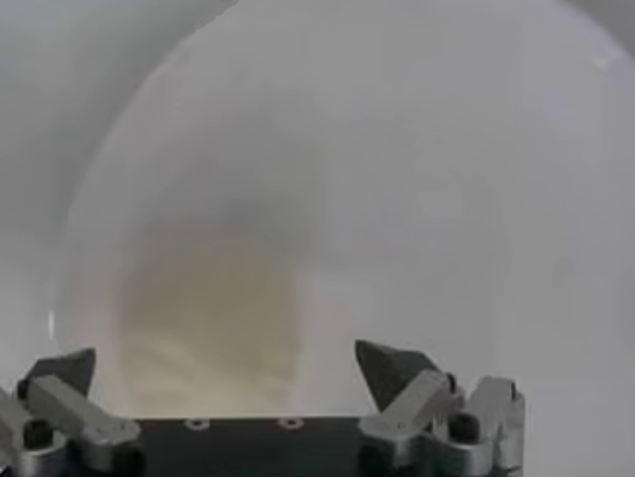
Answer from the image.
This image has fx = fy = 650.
Operator: How far is the spot at (198, 12) away from the spot at (596, 342)? [mm]
Robot: 258 millimetres
Operator: Tell me the distance from the viewpoint to the spot at (191, 352). [mm]
Robot: 289 millimetres
Operator: Which is closer: the spot at (222, 238), the spot at (596, 342)?
Robot: the spot at (222, 238)
Operator: Which one is farther, camera-wise: the spot at (198, 12) or the spot at (273, 436)?
Robot: the spot at (198, 12)
Operator: Which is the more faraway one, the spot at (232, 28) or the spot at (532, 393)?
Robot: the spot at (532, 393)
